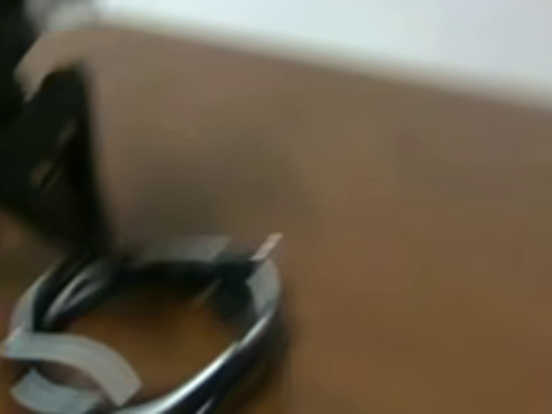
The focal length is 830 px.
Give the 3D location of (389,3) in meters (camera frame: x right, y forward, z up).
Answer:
(0.083, 0.638, 0.151)

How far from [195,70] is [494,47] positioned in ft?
0.729

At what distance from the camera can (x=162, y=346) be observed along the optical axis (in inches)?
14.62

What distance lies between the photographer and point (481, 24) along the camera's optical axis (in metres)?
0.611

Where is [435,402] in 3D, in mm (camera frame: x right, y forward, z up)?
(65, 344, -80)

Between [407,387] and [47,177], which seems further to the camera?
[407,387]

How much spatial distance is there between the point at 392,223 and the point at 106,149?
0.642ft

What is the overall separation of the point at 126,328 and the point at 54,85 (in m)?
0.130

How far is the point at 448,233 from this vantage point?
1.488ft

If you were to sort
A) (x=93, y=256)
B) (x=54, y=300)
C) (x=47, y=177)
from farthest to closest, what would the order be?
(x=54, y=300), (x=93, y=256), (x=47, y=177)

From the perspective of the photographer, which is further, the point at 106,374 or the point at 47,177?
the point at 106,374

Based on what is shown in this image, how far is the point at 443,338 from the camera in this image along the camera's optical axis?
14.96 inches

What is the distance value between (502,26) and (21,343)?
1.361 feet

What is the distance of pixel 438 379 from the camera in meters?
0.357

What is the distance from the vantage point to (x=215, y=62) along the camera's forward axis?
0.669 metres

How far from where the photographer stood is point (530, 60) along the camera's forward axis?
606 mm

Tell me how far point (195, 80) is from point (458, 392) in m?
0.364

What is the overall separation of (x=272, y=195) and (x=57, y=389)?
0.200 meters

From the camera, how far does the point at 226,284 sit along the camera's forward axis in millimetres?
384

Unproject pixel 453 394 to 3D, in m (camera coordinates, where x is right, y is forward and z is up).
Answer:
(0.073, 0.349, -0.078)

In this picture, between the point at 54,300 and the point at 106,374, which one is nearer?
the point at 106,374

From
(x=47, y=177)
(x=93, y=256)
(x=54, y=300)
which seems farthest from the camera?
(x=54, y=300)

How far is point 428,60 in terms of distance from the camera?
0.642 metres
